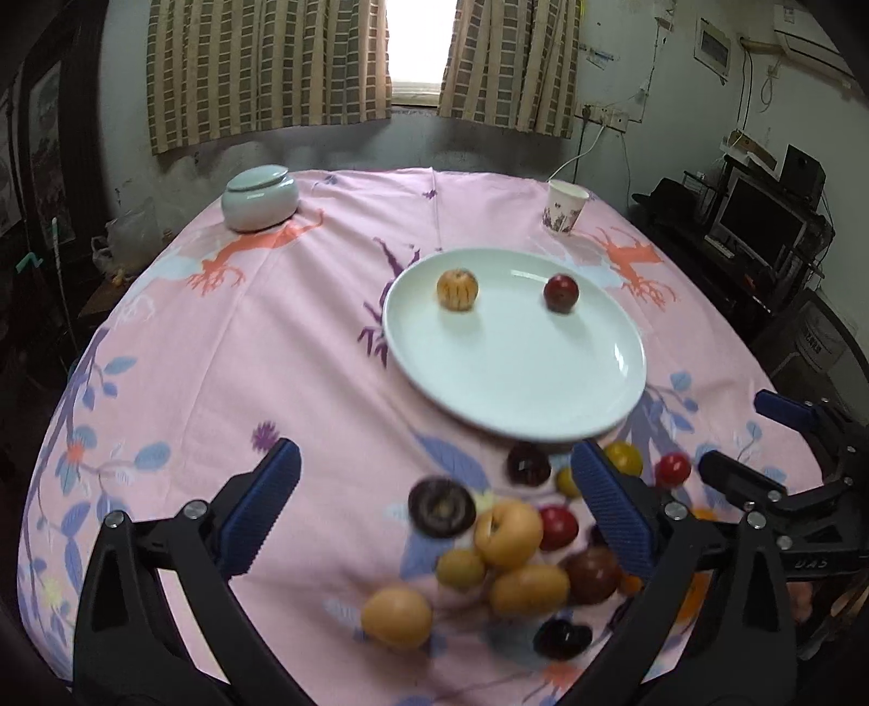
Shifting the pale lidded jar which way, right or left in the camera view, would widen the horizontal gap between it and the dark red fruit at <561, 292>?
left

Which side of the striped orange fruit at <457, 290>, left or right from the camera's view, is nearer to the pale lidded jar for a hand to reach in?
left

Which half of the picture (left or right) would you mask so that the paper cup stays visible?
left

